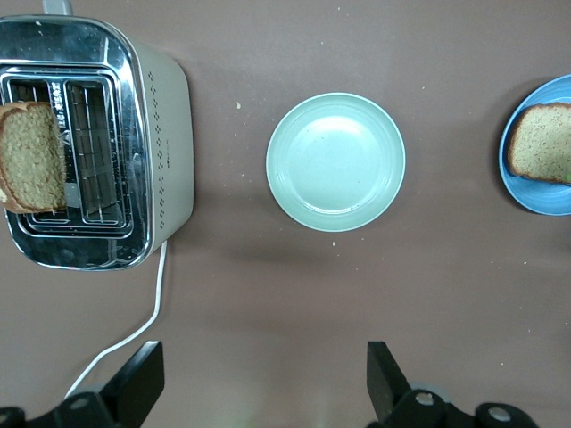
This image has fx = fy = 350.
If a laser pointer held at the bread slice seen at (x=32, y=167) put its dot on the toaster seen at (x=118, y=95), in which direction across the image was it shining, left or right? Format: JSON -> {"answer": "right"}
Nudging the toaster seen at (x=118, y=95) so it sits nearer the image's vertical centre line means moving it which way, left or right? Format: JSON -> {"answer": "right"}
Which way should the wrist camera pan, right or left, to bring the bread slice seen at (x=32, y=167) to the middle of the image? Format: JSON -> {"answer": "left"}
